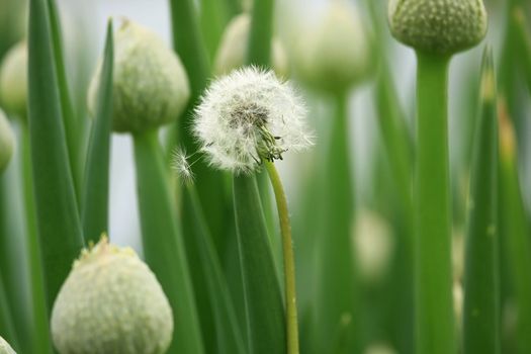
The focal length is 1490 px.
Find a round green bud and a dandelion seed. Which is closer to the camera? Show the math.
Round green bud: at (144, 81), depth ≈ 64.8 cm
Dandelion seed: at (250, 120), depth ≈ 54.5 cm
Comparison: 54.5 < 64.8
Answer: dandelion seed
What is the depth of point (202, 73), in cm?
73.2
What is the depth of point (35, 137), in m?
0.591
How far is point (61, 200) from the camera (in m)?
0.584
